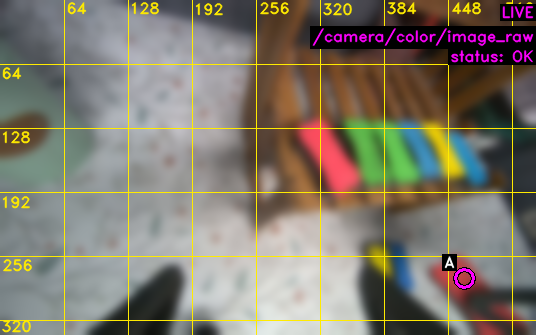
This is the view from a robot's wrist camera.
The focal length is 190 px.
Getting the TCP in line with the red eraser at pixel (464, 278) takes 0.21 meters to the right and 0.10 meters down.
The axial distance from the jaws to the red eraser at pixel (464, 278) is 0.06 meters.
